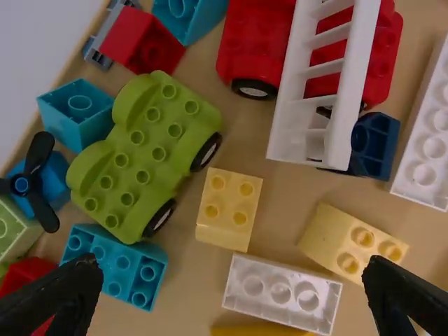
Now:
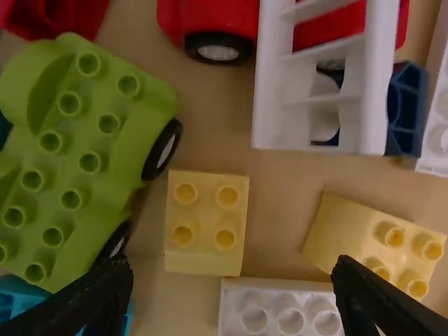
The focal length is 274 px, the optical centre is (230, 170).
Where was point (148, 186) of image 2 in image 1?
[192, 176]
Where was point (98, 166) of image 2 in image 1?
[163, 157]
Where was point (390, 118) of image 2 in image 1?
[361, 149]
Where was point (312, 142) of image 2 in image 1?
[307, 159]
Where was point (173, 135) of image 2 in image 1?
[214, 143]
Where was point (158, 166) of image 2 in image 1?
[202, 163]
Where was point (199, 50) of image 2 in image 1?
[240, 88]
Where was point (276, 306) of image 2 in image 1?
[271, 281]
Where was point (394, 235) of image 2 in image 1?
[365, 238]
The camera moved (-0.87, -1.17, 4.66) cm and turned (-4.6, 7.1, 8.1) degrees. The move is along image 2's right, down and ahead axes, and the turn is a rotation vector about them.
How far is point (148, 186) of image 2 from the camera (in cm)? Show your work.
Match in image 1: (192, 176)
Lens distortion: small
Corrected for the turn = (192, 176) rotated by (4.6, -7.1, -8.1) degrees = (156, 162)
Shift in y = 162 - 186 = -24 px
Pixels from centre = 162 - 170 = -8 px
Depth = (focal length * move down - pixels from centre * move ahead) / shift = (274 * (-1.17) - (-8) * 4.66) / (-24) = (-320.58 - (-37.28)) / (-24) = -283.3 / (-24) = 11.8 cm
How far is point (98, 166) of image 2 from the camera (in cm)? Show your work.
Match in image 1: (163, 157)
Lens distortion: small
Corrected for the turn = (163, 157) rotated by (4.6, -7.1, -8.1) degrees = (122, 146)
Shift in x = 122 - 98 = 24 px
Pixels from centre = 122 - 230 = -108 px
Depth = (focal length * move right - pixels from centre * move ahead) / shift = (274 * (-0.87) - (-108) * 4.66) / 24 = (-238.38 - (-503.28)) / 24 = 264.9 / 24 = 11.0 cm
